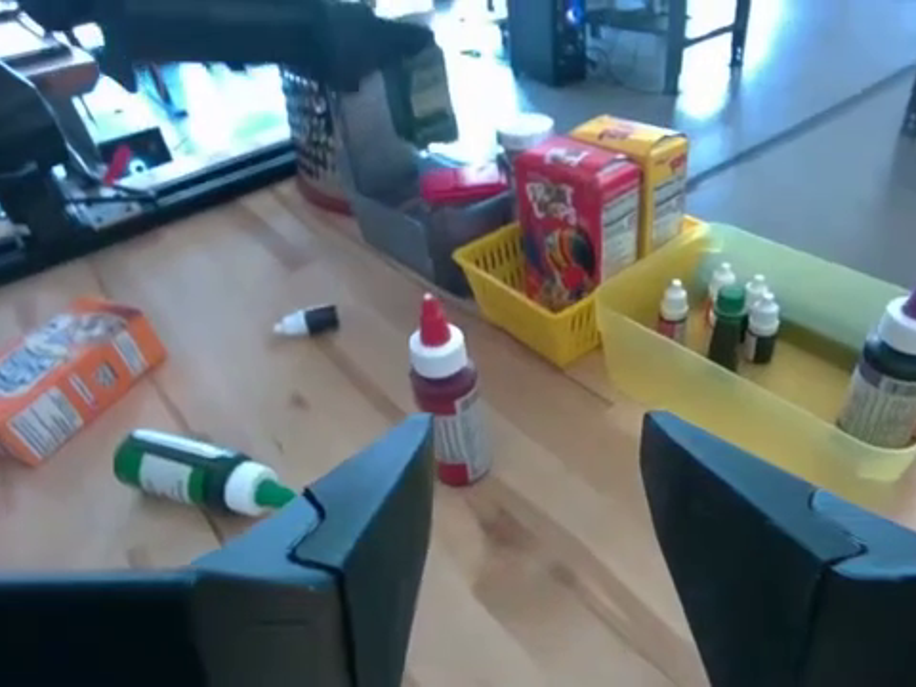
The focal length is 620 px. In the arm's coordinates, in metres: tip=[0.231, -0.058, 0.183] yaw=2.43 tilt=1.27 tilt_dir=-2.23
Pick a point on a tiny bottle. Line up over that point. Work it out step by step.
Tiny bottle: at (766, 312)
Where the gripper would land: below the image
Gap right in the image ≈ 0.137 m
Gap up in the image ≈ 0.238 m
Image right, in the arm's axes = (cos(yaw), sin(yaw)) = (cos(2.43), sin(2.43)) = (-0.757, 0.653)
Image up, in the arm's axes = (-sin(yaw), cos(yaw)) = (-0.653, -0.757)
Move = gap right × image right + gap up × image up = 0.137 × (-0.757, 0.653) + 0.238 × (-0.653, -0.757) = (-0.259, -0.091) m
Goal = tip + move = (0.231, -0.058) + (-0.259, -0.091) = (-0.028, -0.149) m
Distance to move = √((-0.259)² + (-0.091)²) = 0.275 m
Lined up before moving (within 0.02 m)? 0.275 ≥ 0.02, so no
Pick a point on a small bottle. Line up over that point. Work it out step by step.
Small bottle: at (180, 468)
Where the gripper would land: below the image
Gap right in the image ≈ -0.208 m
Gap up in the image ≈ 0.149 m
Image right, in the arm's axes = (cos(yaw), sin(yaw)) = (cos(2.43), sin(2.43)) = (-0.757, 0.653)
Image up, in the arm's axes = (-sin(yaw), cos(yaw)) = (-0.653, -0.757)
Move = gap right × image right + gap up × image up = -0.208 × (-0.757, 0.653) + 0.149 × (-0.653, -0.757) = (0.060, -0.249) m
Goal = tip + move = (0.231, -0.058) + (0.060, -0.249) = (0.291, -0.307) m
Distance to move = √(0.060² + (-0.249)²) = 0.256 m
Lined up before moving (within 0.02 m)? 0.256 ≥ 0.02, so no
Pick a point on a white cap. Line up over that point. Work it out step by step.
White cap: at (676, 308)
Where the gripper would land: below the image
Gap right in the image ≈ 0.086 m
Gap up in the image ≈ 0.259 m
Image right, in the arm's axes = (cos(yaw), sin(yaw)) = (cos(2.43), sin(2.43)) = (-0.757, 0.653)
Image up, in the arm's axes = (-sin(yaw), cos(yaw)) = (-0.653, -0.757)
Move = gap right × image right + gap up × image up = 0.086 × (-0.757, 0.653) + 0.259 × (-0.653, -0.757) = (-0.234, -0.140) m
Goal = tip + move = (0.231, -0.058) + (-0.234, -0.140) = (-0.003, -0.198) m
Distance to move = √((-0.234)² + (-0.140)²) = 0.273 m
Lined up before moving (within 0.02 m)? 0.273 ≥ 0.02, so no
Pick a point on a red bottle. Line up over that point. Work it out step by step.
Red bottle: at (443, 369)
Where the gripper would land: below the image
Gap right in the image ≈ -0.051 m
Gap up in the image ≈ 0.154 m
Image right, in the arm's axes = (cos(yaw), sin(yaw)) = (cos(2.43), sin(2.43)) = (-0.757, 0.653)
Image up, in the arm's axes = (-sin(yaw), cos(yaw)) = (-0.653, -0.757)
Move = gap right × image right + gap up × image up = -0.051 × (-0.757, 0.653) + 0.154 × (-0.653, -0.757) = (-0.062, -0.150) m
Goal = tip + move = (0.231, -0.058) + (-0.062, -0.150) = (0.169, -0.208) m
Distance to move = √((-0.062)² + (-0.150)²) = 0.162 m
Lined up before moving (within 0.02 m)? 0.162 ≥ 0.02, so no
